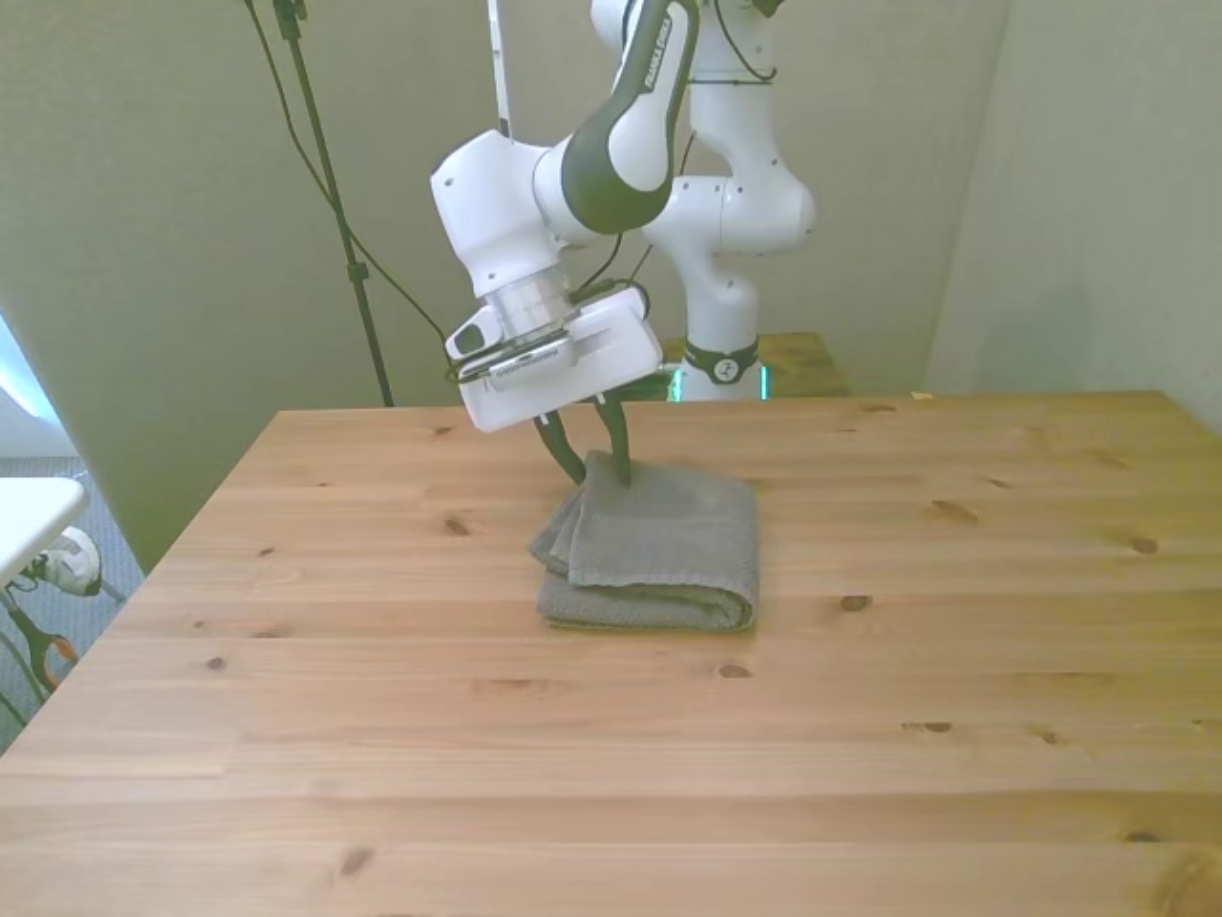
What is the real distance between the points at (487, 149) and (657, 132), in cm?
14.7
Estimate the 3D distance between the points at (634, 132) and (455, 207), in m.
0.166
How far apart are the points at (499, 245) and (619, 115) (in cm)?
14.8
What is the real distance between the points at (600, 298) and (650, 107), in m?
0.167
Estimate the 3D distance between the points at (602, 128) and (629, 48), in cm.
10.0
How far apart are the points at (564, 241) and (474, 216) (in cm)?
9.7
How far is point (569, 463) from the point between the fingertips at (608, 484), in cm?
4.6
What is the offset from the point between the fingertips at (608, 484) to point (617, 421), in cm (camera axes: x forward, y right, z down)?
-3.8, 0.9, -6.3
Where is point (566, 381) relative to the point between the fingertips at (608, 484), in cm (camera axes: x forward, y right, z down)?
-5.1, -4.0, -10.0
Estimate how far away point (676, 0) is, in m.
0.683
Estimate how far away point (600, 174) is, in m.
0.619
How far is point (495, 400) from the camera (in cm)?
74.0
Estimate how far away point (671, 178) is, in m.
0.653
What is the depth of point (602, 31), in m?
0.755
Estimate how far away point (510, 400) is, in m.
0.737
